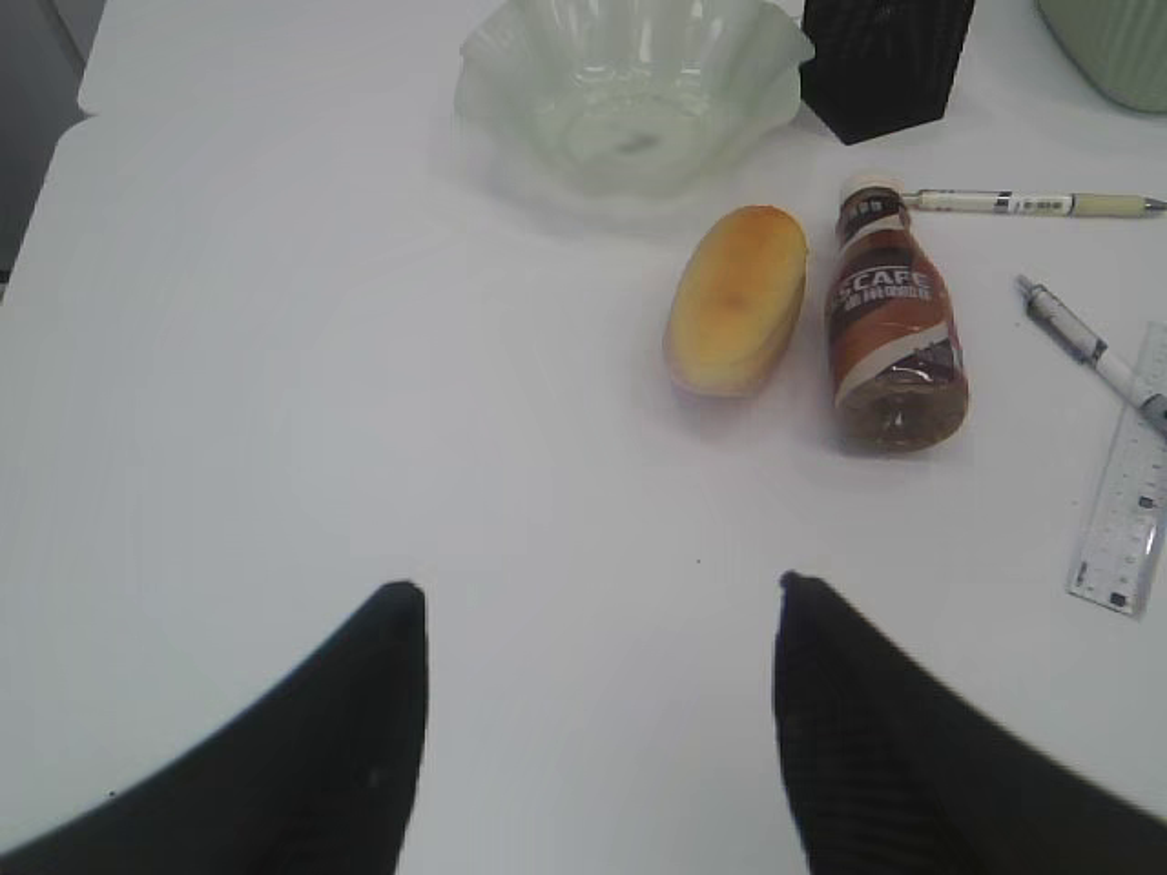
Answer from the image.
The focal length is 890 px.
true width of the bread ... 59 millimeters
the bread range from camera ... 405 millimeters
